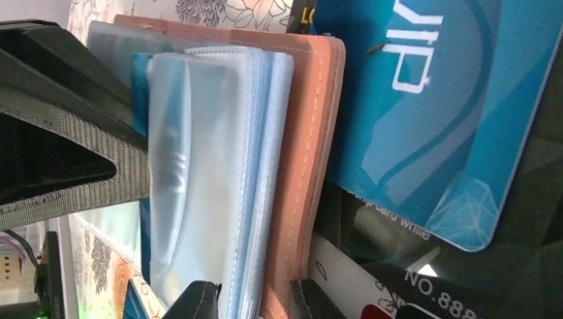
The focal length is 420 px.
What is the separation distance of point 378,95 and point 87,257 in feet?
0.946

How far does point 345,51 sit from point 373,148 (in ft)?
0.069

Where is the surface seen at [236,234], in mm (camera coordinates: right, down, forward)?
(-11, 18, 98)

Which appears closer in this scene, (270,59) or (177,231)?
(270,59)

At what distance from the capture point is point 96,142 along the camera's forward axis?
0.122 meters

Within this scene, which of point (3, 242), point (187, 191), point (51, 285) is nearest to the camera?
point (187, 191)

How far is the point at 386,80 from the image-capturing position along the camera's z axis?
0.267 feet

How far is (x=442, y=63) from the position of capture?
0.235ft

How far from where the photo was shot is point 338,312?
0.075 metres

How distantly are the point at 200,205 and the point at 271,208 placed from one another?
26 mm

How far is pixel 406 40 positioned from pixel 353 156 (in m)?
0.025

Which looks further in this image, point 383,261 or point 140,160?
point 140,160

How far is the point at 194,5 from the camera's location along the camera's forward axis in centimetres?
16.1

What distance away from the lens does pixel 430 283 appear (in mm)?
73

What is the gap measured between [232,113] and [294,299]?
4.2 centimetres

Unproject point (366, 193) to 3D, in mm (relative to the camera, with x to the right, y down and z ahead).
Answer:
(17, 7, 84)

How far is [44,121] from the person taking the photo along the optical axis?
0.389ft

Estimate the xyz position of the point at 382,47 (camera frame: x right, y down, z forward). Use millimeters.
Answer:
(19, -22, 82)

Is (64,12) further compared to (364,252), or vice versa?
(64,12)

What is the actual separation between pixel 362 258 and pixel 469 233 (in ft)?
0.078

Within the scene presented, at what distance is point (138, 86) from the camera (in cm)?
13.4

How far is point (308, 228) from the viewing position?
9.3cm

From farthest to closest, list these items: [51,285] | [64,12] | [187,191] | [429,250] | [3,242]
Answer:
[3,242], [64,12], [51,285], [187,191], [429,250]
